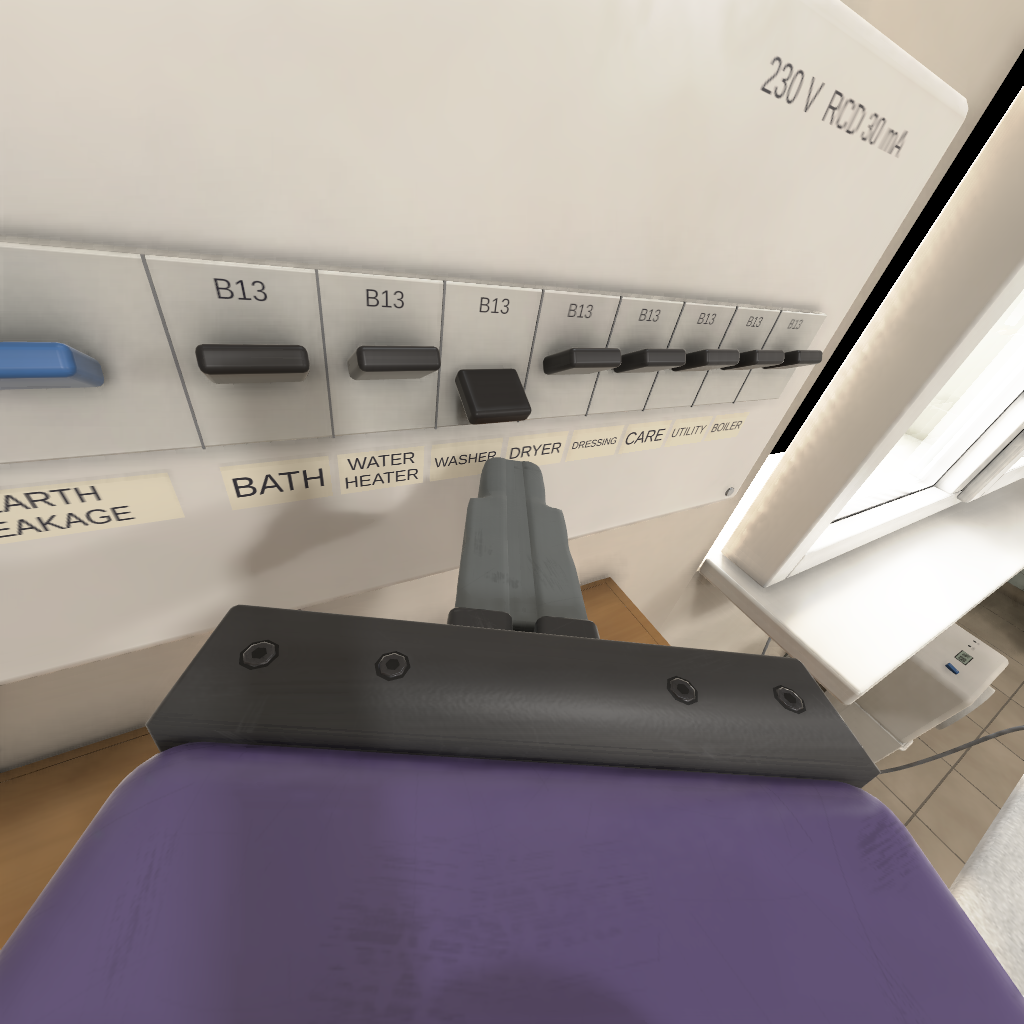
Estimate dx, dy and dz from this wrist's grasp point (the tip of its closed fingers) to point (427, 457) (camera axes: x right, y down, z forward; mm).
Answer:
(-33, -16, 19)

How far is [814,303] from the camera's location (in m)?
0.23

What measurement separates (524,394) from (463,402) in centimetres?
2.3

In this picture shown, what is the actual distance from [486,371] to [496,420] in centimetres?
1.8

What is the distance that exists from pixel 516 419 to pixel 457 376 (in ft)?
0.08

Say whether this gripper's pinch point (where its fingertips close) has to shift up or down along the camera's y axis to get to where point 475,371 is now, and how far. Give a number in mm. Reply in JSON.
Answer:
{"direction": "up", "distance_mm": 43}

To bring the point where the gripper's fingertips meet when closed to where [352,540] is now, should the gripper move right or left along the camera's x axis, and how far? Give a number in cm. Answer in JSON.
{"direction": "left", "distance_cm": 6.7}

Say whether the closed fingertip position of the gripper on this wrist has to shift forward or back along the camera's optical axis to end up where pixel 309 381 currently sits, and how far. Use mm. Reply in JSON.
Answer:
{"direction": "back", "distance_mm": 27}

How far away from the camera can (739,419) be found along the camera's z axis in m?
0.27

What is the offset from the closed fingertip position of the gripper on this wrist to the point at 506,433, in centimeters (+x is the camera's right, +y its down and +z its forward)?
(-0.1, -2.8, 3.1)

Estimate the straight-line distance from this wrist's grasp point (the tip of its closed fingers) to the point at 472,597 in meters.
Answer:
0.07

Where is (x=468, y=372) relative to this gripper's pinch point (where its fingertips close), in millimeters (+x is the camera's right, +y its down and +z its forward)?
(-13, -42, -7)

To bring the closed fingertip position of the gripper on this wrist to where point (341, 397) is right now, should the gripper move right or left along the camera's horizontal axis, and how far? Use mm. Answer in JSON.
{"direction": "left", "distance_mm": 53}

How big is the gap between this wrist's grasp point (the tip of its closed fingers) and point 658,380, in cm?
10.2

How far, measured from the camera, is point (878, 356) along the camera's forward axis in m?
0.41

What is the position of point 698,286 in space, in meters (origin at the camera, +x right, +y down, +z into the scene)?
(0.082, -0.100, 0.185)

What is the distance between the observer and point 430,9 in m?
0.10

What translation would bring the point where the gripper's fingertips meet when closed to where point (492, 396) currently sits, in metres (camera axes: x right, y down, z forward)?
(-0.005, -0.033, -0.007)

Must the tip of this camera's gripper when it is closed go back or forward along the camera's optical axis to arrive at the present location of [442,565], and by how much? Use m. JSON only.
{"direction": "forward", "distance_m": 0.065}

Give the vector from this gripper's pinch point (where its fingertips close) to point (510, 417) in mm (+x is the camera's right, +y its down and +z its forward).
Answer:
(1, -27, -4)
